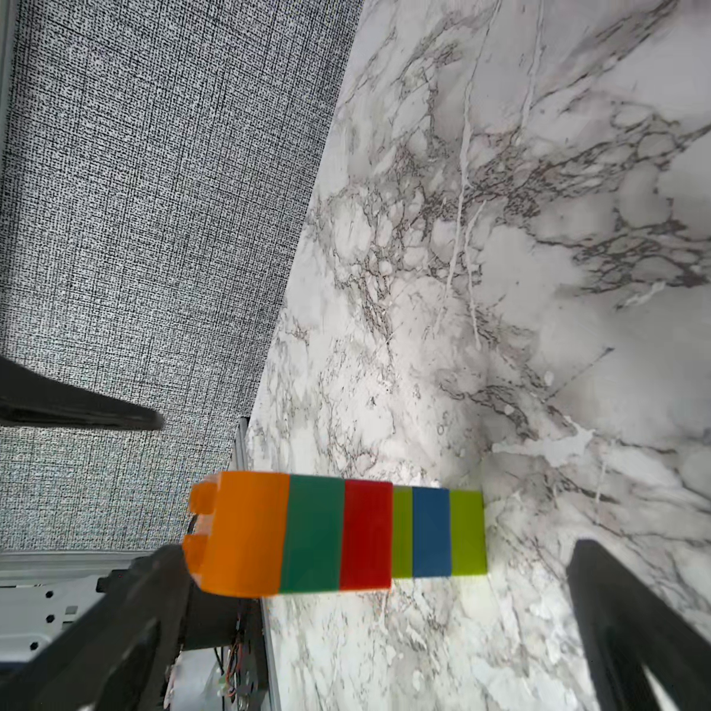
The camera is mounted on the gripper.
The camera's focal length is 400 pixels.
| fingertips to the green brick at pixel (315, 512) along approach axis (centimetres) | 3.6 |
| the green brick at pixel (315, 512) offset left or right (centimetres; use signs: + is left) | +2.1 |
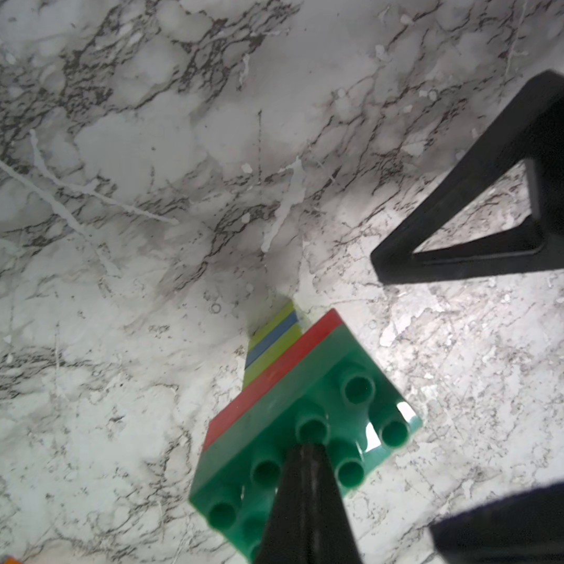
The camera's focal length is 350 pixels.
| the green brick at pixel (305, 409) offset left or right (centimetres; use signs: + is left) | -0.1 |
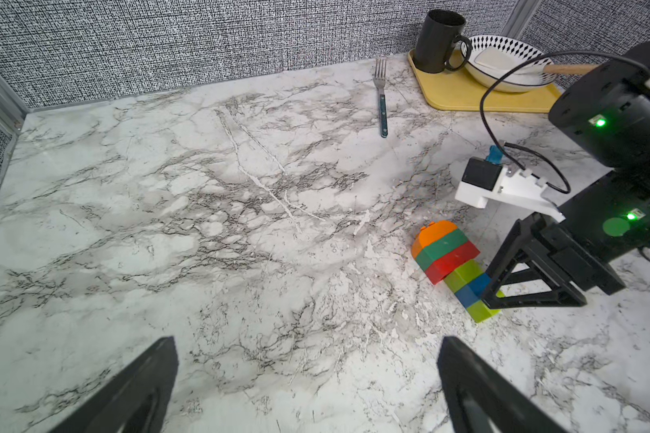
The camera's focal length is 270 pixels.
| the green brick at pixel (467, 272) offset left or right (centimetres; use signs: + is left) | -19.2 |
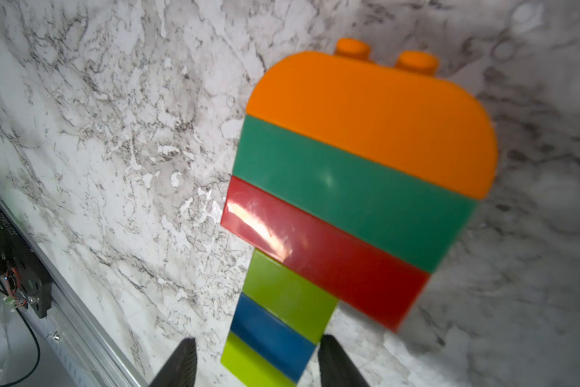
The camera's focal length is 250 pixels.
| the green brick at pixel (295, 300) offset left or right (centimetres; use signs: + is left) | -1.4 |
